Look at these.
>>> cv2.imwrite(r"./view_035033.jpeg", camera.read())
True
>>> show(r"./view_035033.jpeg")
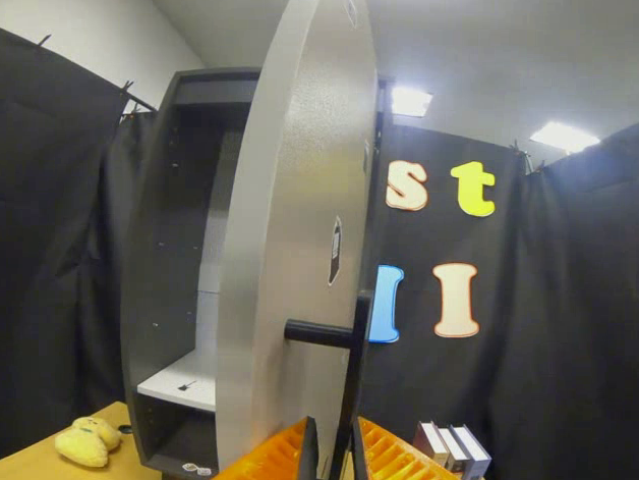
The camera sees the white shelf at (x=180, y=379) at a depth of 51.8 cm.
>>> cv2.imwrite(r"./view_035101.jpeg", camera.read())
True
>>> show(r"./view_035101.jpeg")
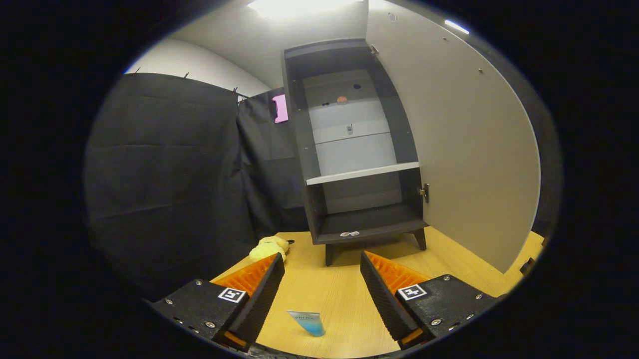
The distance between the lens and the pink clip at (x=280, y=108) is 111.8 cm.
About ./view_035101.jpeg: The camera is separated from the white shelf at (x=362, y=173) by 41.3 cm.
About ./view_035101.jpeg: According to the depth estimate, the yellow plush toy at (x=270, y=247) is 49.7 cm from the camera.
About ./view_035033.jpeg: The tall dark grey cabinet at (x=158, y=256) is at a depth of 54.6 cm.
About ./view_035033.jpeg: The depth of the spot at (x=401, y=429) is 100.4 cm.
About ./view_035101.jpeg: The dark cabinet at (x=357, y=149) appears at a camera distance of 67.3 cm.
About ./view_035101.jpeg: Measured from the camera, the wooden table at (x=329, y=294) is 32.5 cm away.
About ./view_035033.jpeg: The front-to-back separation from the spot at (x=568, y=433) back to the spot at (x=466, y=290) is 55.0 cm.
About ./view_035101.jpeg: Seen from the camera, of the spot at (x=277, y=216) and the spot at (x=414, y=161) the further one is the spot at (x=277, y=216).
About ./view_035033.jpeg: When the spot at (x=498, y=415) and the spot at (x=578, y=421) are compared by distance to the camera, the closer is the spot at (x=578, y=421).
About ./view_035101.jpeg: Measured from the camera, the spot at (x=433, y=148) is 30.6 cm away.
